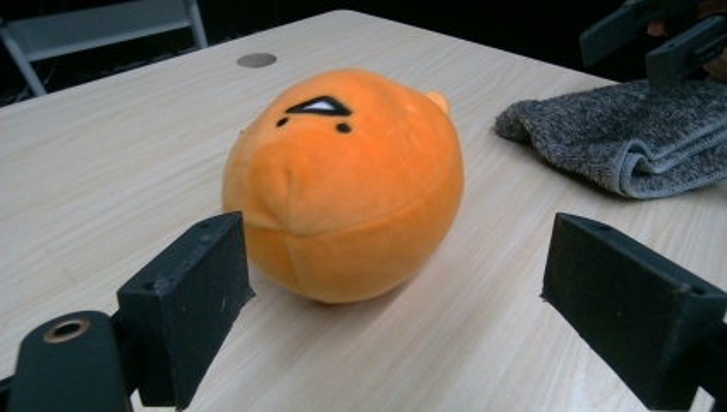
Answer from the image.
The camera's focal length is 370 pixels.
Is the breadth of the plush smaller than 3 inches? (Y/N)
N
